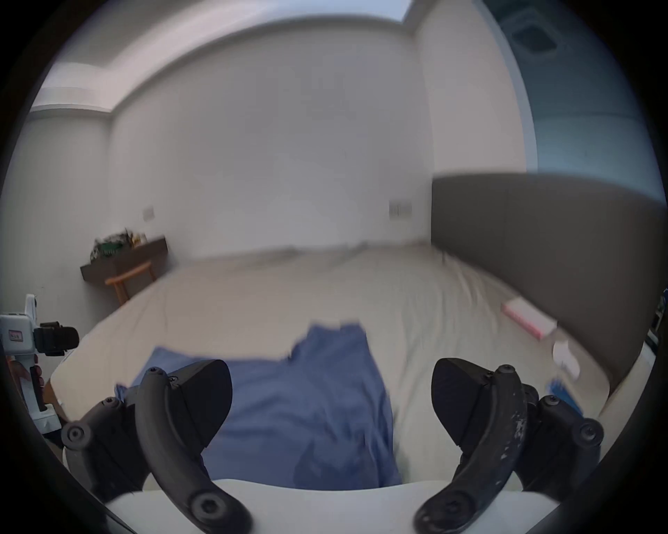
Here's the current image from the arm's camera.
- Camera-to-pixel (201, 371) range in millimeters? Leave out the unit.
= 63
- Camera-to-pixel (263, 232) range in millimeters? Leave out the unit.
= 1378
- Camera-to-pixel (326, 174) range in millimeters? Leave out the unit.
= 1257
- Camera-to-pixel (356, 122) range in millimeters? Leave out the unit.
= 1125
